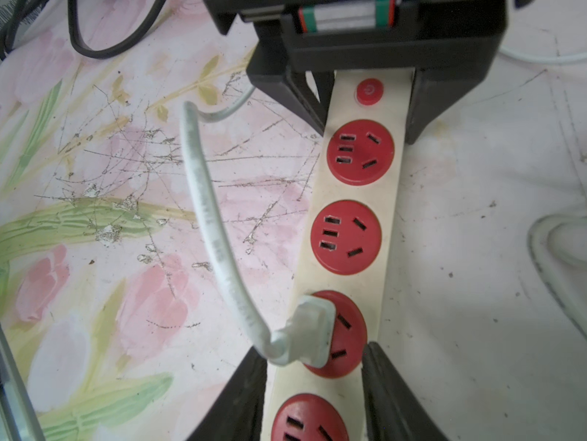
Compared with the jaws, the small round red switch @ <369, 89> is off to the right.
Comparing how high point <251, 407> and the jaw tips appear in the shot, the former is lower.
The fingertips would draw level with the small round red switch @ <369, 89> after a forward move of 9.9 centimeters.
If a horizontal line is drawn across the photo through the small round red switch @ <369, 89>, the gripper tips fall below it.
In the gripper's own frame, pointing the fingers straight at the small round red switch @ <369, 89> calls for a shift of 3.3 centimeters right and 8.5 centimeters up.
